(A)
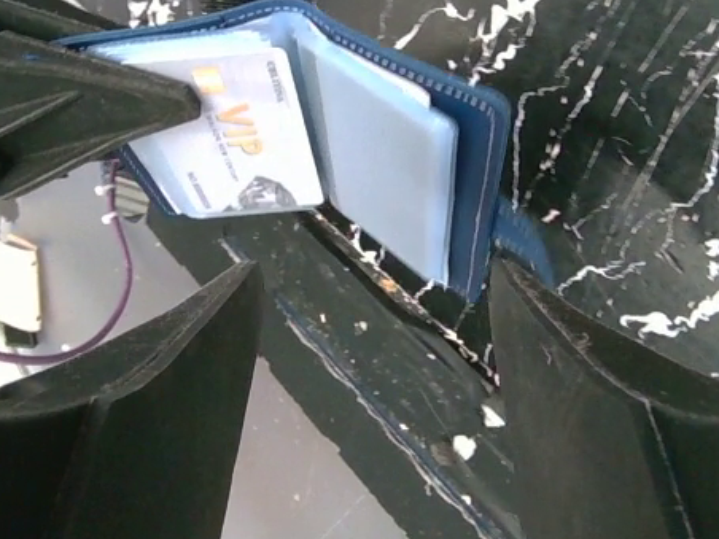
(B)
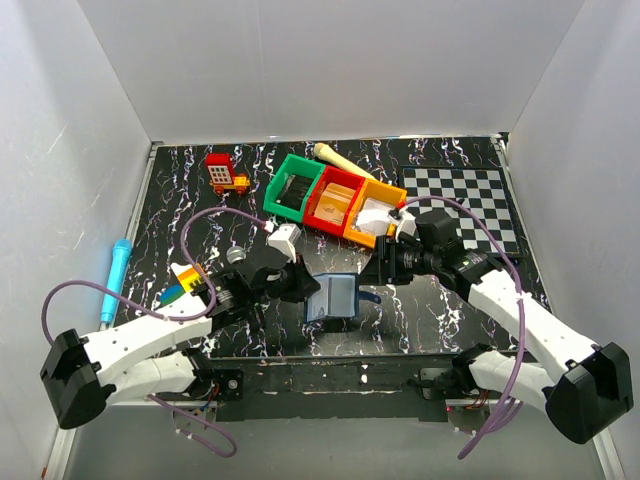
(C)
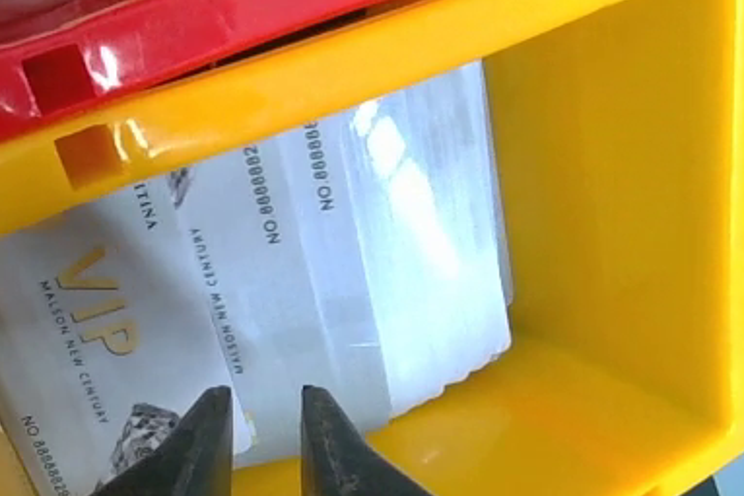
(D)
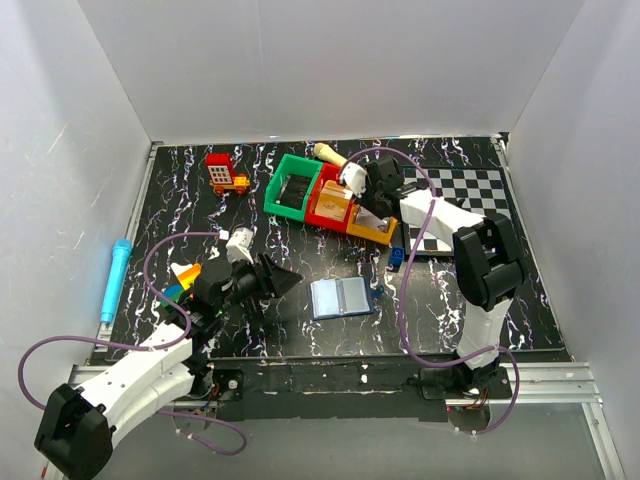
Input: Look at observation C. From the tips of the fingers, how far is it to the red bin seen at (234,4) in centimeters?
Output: 8cm
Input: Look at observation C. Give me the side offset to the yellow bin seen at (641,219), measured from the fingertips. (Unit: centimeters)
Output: 8cm to the right
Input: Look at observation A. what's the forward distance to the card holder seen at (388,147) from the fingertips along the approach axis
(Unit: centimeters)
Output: 5cm
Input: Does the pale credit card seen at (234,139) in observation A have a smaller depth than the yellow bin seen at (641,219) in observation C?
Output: No
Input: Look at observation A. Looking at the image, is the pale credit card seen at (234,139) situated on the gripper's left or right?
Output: Left
